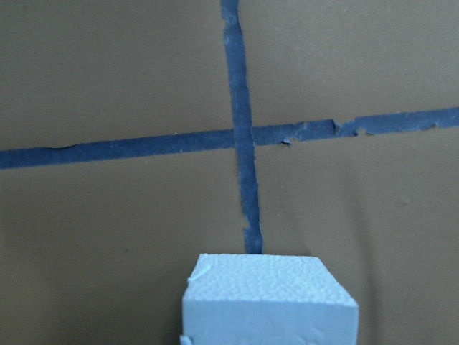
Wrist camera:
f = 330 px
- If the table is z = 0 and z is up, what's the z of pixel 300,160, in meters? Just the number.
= 0.000
